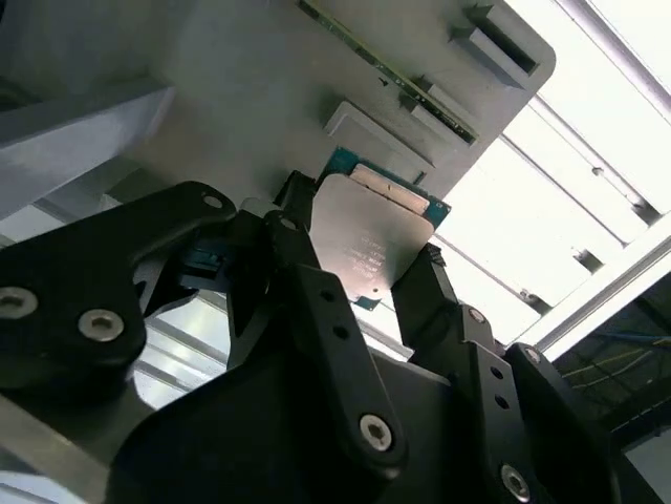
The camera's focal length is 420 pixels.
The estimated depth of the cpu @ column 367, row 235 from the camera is 6 inches.
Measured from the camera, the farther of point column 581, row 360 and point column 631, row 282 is point column 581, row 360.
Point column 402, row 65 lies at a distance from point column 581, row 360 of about 56 inches.
